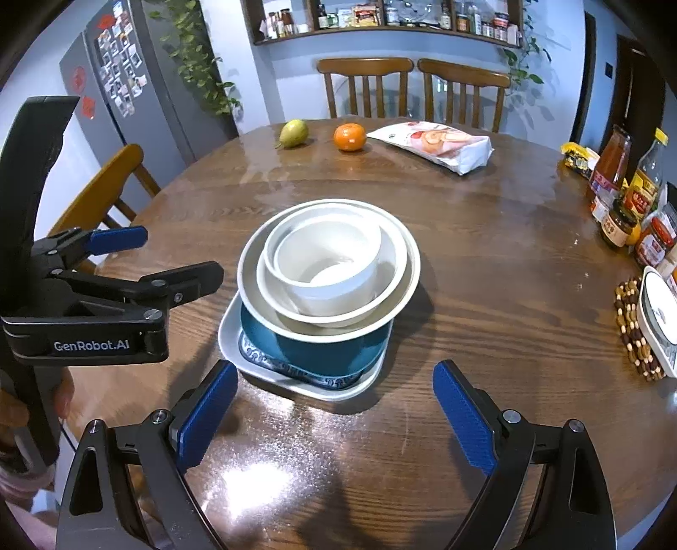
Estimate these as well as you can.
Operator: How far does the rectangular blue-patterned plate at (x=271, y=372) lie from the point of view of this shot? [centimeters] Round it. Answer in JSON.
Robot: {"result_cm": 21}
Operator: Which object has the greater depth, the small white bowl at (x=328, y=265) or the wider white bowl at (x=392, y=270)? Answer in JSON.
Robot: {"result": "small white bowl"}
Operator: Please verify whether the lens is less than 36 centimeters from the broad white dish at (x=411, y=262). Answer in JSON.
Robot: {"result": true}
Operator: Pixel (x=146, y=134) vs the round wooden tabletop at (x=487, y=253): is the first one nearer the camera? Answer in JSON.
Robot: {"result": false}
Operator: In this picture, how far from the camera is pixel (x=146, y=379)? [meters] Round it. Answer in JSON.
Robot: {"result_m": 0.22}
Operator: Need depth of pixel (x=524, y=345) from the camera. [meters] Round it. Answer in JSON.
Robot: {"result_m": 0.20}
